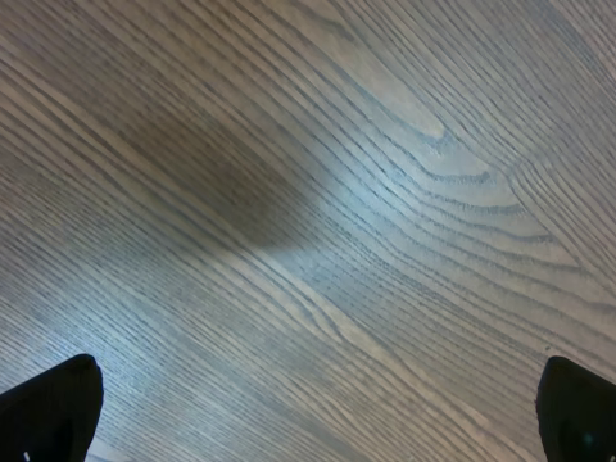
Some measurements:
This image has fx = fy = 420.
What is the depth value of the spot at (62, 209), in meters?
0.23 m.
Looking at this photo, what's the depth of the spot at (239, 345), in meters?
0.26 m.
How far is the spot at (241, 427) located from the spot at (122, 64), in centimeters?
23 cm.
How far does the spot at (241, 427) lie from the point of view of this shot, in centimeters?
27 cm.
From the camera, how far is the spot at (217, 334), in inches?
10 in.
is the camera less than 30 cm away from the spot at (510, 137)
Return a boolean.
True
